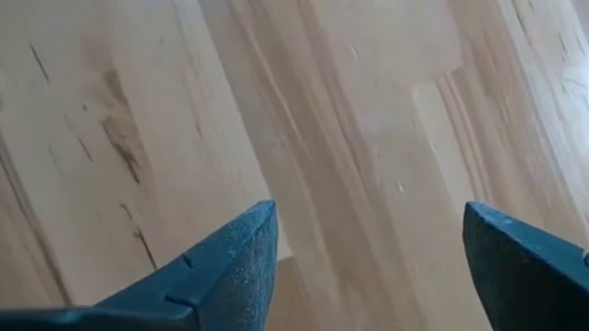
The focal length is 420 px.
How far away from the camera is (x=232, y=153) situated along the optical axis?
19.6 centimetres

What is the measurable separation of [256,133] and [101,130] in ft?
0.214

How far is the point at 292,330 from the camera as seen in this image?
0.637 feet

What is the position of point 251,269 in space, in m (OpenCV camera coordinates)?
(-0.008, 0.020, 0.084)

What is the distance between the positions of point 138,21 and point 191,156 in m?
0.065

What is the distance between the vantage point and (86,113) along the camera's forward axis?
18.5cm

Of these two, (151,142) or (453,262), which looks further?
(453,262)

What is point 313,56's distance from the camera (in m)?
0.208

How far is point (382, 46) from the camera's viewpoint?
216mm

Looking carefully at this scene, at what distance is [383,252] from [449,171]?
5.6cm

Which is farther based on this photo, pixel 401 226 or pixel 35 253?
pixel 401 226

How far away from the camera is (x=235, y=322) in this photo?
0.077 m

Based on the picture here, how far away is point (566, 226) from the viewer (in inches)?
9.02

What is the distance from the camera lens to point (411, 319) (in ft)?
0.675

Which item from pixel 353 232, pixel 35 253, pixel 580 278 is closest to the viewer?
pixel 580 278

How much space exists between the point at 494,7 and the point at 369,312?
186 millimetres

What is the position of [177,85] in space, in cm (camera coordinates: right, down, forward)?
(-5.2, -3.6, 19.4)

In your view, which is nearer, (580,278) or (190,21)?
(580,278)

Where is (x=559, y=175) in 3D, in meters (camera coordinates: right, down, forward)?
(0.155, 0.006, 0.232)

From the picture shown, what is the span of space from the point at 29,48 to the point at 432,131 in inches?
7.47

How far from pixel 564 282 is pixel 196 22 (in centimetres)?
18.2

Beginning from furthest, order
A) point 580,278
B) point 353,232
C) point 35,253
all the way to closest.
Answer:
1. point 353,232
2. point 35,253
3. point 580,278

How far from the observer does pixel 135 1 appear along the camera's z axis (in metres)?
0.193
